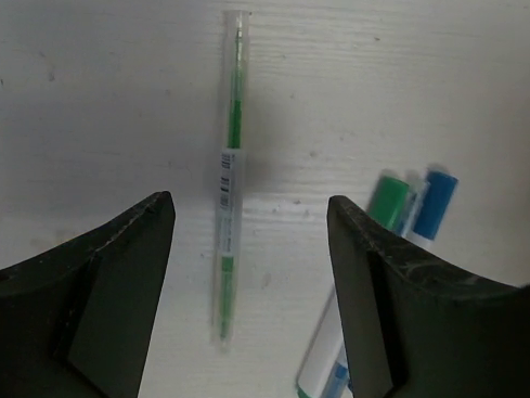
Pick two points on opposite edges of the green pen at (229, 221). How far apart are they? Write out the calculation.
Actual size ≈ 15.7 cm
Edge pixels: (224, 346), (238, 11)
Size in the image = sqrt((238 - 224)^2 + (346 - 11)^2) = 335 px
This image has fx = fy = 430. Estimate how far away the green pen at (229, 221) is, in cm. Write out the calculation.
Depth = focal length * actual size / size in the image = 430 * 15.7 / 335 = 20.2 cm
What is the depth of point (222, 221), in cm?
19.2
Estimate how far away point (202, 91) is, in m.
0.175
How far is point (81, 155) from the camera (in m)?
0.173
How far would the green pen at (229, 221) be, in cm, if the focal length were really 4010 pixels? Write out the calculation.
Depth = focal length * actual size / size in the image = 4010 * 15.7 / 335 = 187.9 cm
